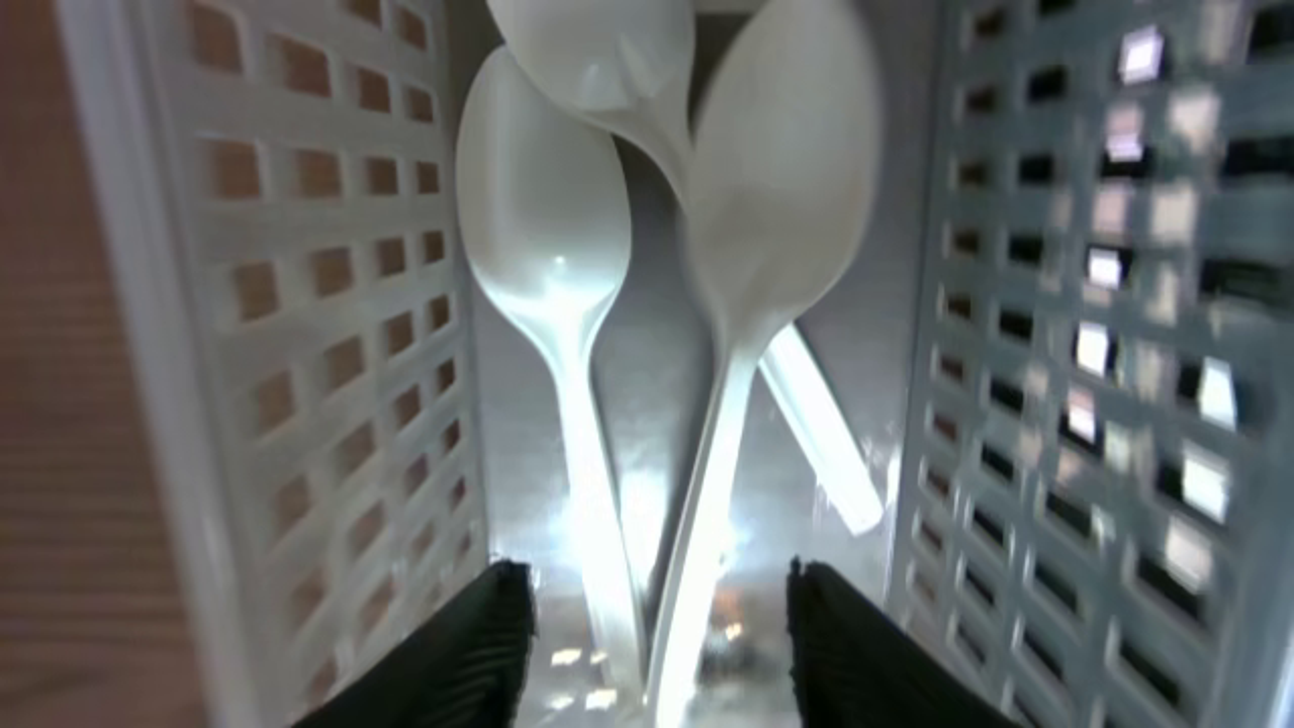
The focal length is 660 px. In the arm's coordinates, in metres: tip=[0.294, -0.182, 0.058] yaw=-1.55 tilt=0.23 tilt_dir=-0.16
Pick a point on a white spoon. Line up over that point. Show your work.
White spoon: pixel (603, 51)
Spot straight below the gripper: (635, 438)
Error right in the picture ≈ -0.007 m
Error up in the picture ≈ 0.087 m
Picture right, in the arm's axes = (cos(yaw), sin(yaw)) = (cos(-1.55), sin(-1.55)) = (0.021, -1.000)
Picture up, in the arm's axes = (-sin(yaw), cos(yaw)) = (1.000, 0.021)
Move = error right × picture right + error up × picture up = -0.007 × (0.021, -1.000) + 0.087 × (1.000, 0.021) = (0.087, 0.009) m
Target = tip + move = (0.294, -0.182) + (0.087, 0.009) = (0.381, -0.173) m
Length of the move = √(0.087² + 0.009²) = 0.087 m
Lined up before the move (within 0.02 m)? 0.087 ≥ 0.02, so no
